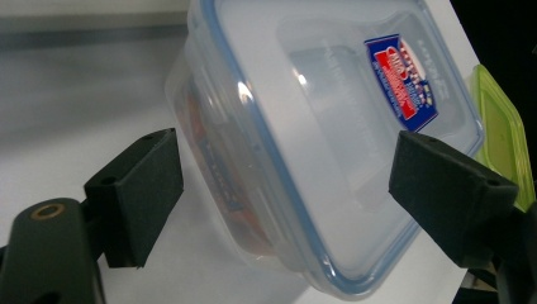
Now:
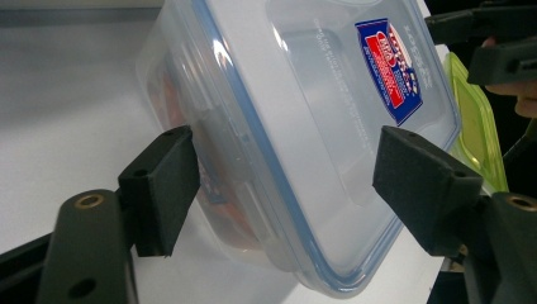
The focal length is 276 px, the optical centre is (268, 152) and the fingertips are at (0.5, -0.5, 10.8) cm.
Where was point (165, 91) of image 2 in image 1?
[189, 108]
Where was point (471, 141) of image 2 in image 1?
[497, 155]
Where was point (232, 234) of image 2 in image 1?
[249, 240]
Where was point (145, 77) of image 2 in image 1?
[172, 96]
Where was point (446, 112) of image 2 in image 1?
[466, 122]
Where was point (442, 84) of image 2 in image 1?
[462, 95]
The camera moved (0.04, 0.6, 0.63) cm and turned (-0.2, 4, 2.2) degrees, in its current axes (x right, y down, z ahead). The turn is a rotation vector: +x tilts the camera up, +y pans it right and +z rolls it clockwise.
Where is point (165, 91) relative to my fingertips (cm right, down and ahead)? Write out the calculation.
Match in image 1: (189, 108)
Lens distortion: small
Corrected for the turn = (189, 108) rotated by (0.2, -4, -2.2) degrees = (166, 109)
Shift in y = 109 − 91 = 18 px
Pixels from centre = 109 − 152 = -43 px
Depth = (focal length × move down − pixels from centre × move ahead) ÷ shift = (276 × 0.6 − (-43) × 0.63) ÷ 18 = (165.6 − (-27.09)) ÷ 18 = 192.69 ÷ 18 = 10.7 cm
Right of the camera = (x − centre x) × depth ÷ focal length = (165 − 268) × 10.7 ÷ 276 = -4.0 cm
Down from the camera = (y − centre y) × depth ÷ focal length = (91 − 152) × 10.7 ÷ 276 = -2.4 cm
Offset = (right, down, depth) − fingertips = (-4.0, -2.4, 10.7) − (0.5, -0.5, 10.8) = (-4.5, -1.9, -0.1) cm
Is that point where the fingertips would close? no
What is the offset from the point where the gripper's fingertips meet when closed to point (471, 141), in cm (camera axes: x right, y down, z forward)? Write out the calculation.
Match in image 1: (497, 155)
Lens distortion: small
Corrected for the turn = (497, 155) rotated by (0.2, -4, -2.2) degrees = (466, 146)
Shift in x = 466 − 471 = -5 px, too small to triangulate
Estimated depth ≈ 27.5 cm
Right of the camera ≈ 20.5 cm
Down from the camera ≈ -1.1 cm
Offset = (right, down, depth) − fingertips = (20.5, -1.1, 27.5) − (0.5, -0.5, 10.8) = (20.0, -0.6, 16.7) cm
Is that point where the fingertips would close? no
